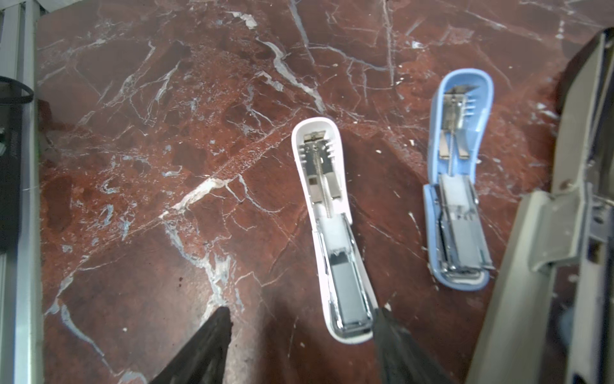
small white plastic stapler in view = True.
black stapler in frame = False.
